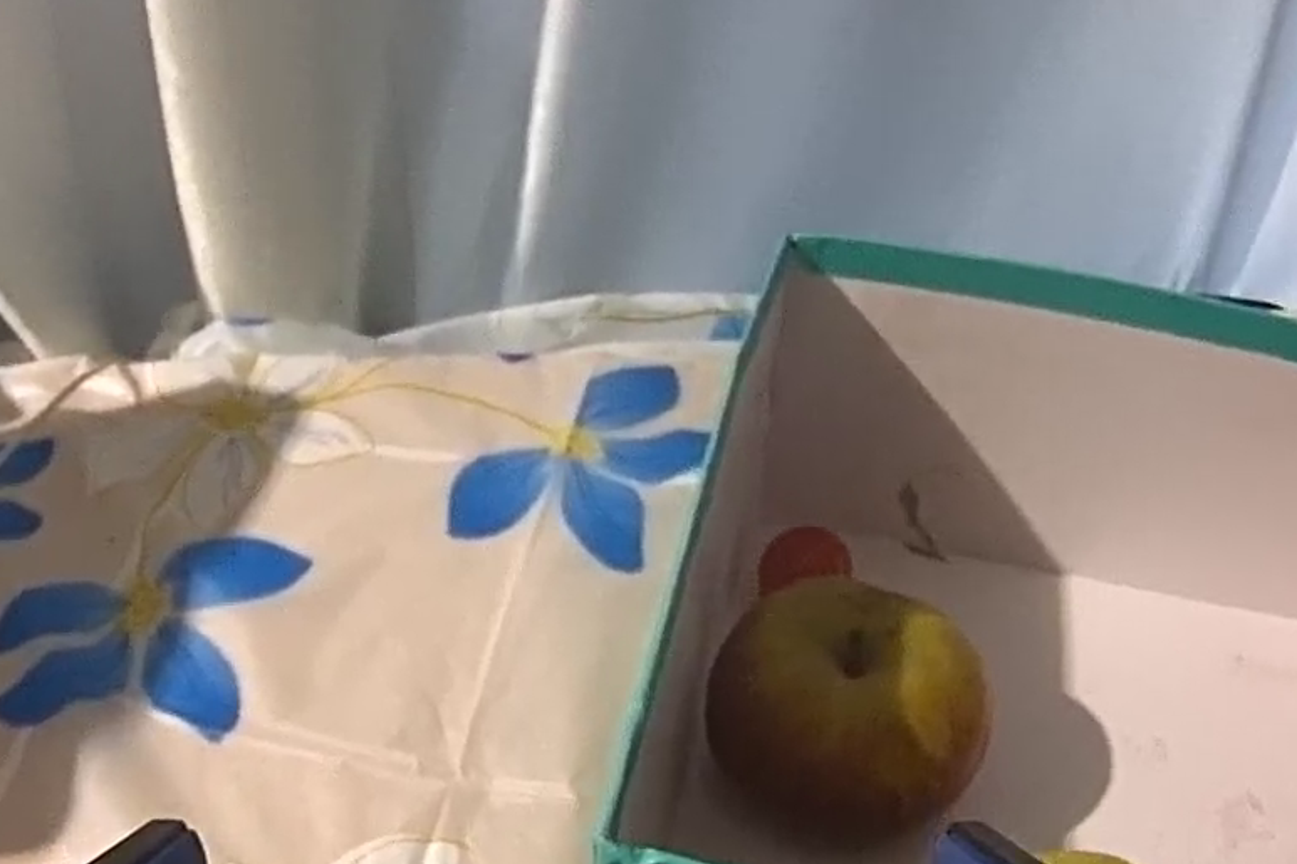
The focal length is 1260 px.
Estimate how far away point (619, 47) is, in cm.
42.9
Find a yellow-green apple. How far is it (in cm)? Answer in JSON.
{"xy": [843, 687], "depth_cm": 27.8}
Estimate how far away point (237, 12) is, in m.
0.396
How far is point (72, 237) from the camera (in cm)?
46.9
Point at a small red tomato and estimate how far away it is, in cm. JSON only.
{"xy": [806, 542], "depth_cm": 37.2}
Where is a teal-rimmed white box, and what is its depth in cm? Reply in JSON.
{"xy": [1207, 527], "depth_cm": 34.9}
